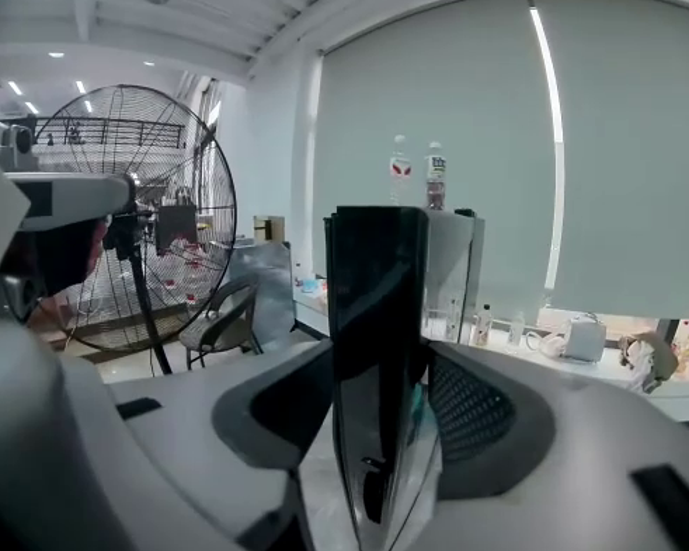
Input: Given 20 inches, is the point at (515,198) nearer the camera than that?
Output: no
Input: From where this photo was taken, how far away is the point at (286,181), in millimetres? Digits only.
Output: 1669
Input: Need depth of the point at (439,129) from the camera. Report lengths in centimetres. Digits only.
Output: 96.2
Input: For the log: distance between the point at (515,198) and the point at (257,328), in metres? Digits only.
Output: 1.957
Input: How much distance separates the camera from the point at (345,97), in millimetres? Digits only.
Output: 1344
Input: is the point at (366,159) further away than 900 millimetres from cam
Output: yes
